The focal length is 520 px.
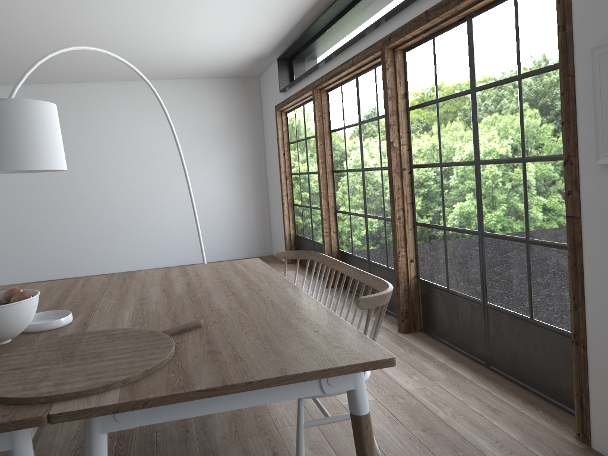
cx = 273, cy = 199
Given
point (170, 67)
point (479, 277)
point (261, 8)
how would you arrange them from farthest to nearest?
point (170, 67)
point (261, 8)
point (479, 277)

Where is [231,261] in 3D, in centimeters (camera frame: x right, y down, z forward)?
(-28, 40, 342)

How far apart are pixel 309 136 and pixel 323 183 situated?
959 mm

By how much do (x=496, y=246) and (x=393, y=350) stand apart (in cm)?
111

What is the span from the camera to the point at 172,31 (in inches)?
213

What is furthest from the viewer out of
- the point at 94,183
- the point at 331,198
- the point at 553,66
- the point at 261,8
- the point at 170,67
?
the point at 94,183

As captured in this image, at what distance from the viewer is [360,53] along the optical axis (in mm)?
4370

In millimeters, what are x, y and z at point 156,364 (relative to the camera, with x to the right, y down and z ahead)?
(-343, 483, 1540)

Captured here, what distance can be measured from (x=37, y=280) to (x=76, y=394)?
6.92 metres

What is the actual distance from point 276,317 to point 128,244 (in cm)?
628

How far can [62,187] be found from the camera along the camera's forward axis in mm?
7659

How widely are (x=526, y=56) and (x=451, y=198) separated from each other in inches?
42.4

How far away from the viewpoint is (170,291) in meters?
2.63

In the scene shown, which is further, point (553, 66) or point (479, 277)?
point (479, 277)

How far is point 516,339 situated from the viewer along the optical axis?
9.67ft

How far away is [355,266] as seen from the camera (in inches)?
208

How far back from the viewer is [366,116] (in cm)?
472

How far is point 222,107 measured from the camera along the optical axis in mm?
8149

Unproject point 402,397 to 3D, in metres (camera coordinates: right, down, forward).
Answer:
(0.72, 1.10, 2.93)

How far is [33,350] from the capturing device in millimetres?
1764

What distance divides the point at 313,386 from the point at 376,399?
1.59 meters

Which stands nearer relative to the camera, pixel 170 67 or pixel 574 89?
pixel 574 89

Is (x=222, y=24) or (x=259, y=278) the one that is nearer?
(x=259, y=278)
